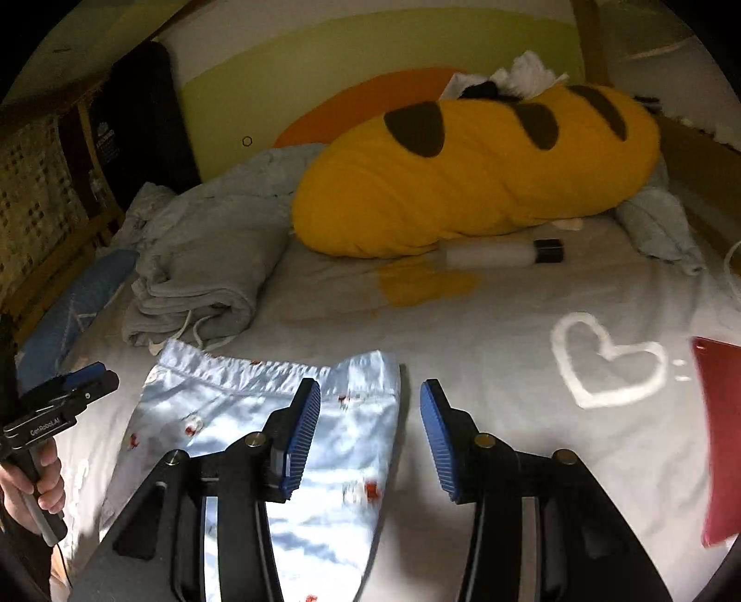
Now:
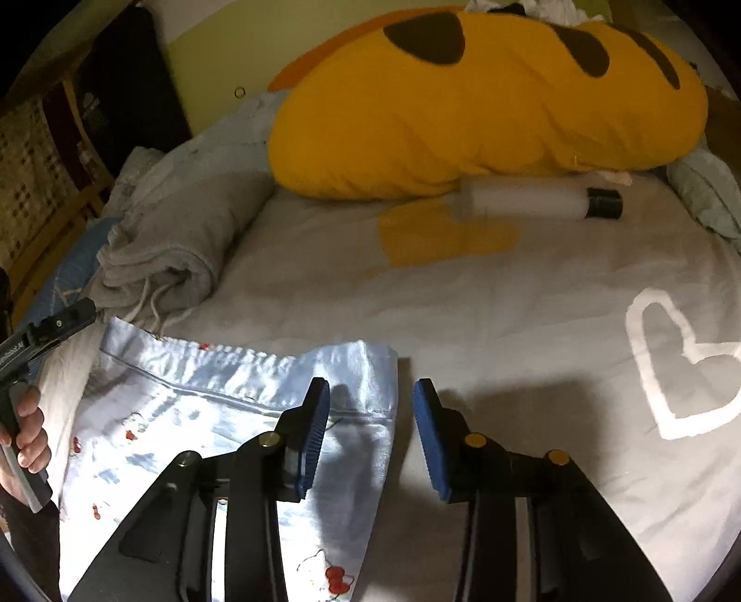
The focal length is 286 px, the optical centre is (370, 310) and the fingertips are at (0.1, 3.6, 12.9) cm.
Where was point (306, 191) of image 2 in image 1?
[324, 250]
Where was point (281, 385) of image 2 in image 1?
[323, 384]
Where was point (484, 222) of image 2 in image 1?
[454, 272]
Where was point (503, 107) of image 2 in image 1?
[471, 187]
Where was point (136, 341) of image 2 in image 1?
[194, 358]
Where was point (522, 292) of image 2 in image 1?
[478, 320]
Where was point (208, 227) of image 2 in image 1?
[249, 273]
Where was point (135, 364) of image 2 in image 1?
[194, 375]
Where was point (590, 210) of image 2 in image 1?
[537, 257]
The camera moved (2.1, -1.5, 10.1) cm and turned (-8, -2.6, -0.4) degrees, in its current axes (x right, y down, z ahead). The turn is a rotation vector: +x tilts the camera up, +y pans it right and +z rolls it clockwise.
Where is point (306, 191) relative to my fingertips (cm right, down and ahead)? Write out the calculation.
Same point in image 1: (324, 250)
Lens distortion: too large to triangulate
Depth ≈ 28.8 cm
Right of the camera ≈ -7.0 cm
Down from the camera ≈ -13.2 cm
Offset = (right, down, depth) − fingertips = (-7.0, -13.2, 28.8) − (0.1, 3.6, 12.9) = (-7.1, -16.8, 15.9) cm
Is that point where the fingertips would close? no
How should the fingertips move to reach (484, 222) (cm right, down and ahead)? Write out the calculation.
Same point in image 1: (454, 272)
Lens distortion: too large to triangulate
Depth ≈ 23.2 cm
Right of the camera ≈ 10.2 cm
Down from the camera ≈ -8.0 cm
Offset = (right, down, depth) − fingertips = (10.2, -8.0, 23.2) − (0.1, 3.6, 12.9) = (10.1, -11.6, 10.3) cm
Is that point where the fingertips would close? no
